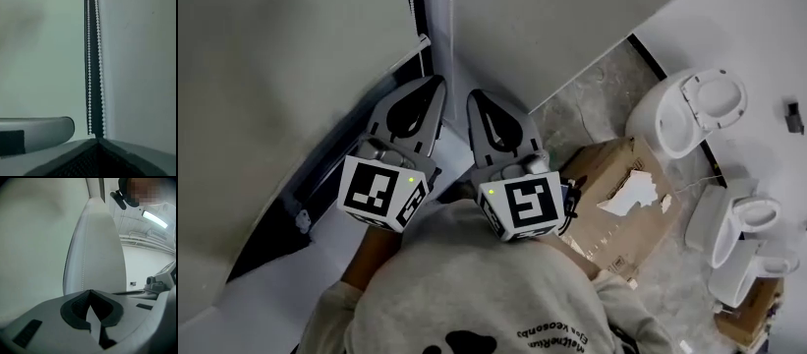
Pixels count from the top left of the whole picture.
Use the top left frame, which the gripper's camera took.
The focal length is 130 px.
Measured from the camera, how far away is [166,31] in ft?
0.287

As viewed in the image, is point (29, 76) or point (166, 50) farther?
point (29, 76)

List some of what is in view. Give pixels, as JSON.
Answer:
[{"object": "bead chain", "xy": [99, 48]}]

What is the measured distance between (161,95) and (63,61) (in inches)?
7.46

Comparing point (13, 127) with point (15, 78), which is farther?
point (15, 78)

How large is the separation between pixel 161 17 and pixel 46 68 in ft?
0.667

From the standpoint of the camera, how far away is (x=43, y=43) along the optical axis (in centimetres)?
24.0

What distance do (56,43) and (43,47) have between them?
0.026 m

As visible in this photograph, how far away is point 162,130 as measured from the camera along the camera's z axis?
0.096 metres

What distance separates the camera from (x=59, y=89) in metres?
0.235

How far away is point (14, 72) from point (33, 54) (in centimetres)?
4.9

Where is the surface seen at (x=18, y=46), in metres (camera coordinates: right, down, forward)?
(-0.137, -0.079, 0.233)

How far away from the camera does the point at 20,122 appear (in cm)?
9.8

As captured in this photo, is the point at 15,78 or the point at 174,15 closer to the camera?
the point at 174,15

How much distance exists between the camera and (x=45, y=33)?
9.57 inches

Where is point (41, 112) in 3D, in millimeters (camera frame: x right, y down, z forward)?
(-82, 43, 225)

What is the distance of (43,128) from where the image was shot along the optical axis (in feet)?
0.357

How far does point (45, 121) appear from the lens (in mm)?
112
